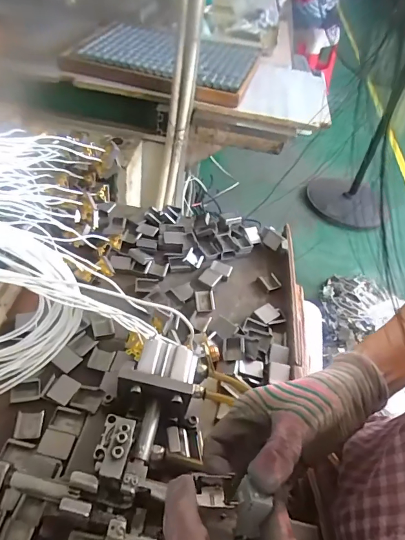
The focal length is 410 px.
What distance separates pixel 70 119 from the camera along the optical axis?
102.1cm

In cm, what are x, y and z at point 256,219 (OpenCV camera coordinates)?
(27.1, -25.3, 206.8)

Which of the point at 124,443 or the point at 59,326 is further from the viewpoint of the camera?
the point at 59,326

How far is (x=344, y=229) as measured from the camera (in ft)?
7.079

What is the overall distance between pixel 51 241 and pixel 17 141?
0.149m

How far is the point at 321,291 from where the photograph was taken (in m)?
1.592

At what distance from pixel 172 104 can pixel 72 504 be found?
3.060 feet

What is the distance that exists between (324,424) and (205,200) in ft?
5.333

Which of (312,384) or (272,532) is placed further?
(312,384)

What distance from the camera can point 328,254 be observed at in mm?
2074

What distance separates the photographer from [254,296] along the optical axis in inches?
25.14

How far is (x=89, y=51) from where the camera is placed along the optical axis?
3.742ft

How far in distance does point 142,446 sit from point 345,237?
1954 mm

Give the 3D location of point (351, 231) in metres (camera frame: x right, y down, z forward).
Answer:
(0.770, -0.198, 2.153)

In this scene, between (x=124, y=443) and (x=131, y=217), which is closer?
(x=124, y=443)

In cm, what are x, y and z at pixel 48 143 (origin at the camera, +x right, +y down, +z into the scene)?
(-22.3, -18.4, 58.7)

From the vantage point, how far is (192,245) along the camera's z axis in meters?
0.683

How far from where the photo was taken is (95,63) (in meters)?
1.095

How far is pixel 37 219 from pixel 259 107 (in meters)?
0.808

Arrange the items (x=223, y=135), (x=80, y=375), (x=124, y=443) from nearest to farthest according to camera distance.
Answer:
(x=124, y=443) < (x=80, y=375) < (x=223, y=135)

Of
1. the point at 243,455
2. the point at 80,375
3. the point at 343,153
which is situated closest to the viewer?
the point at 243,455

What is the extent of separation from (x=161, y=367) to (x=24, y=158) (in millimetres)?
366

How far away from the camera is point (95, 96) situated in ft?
3.412
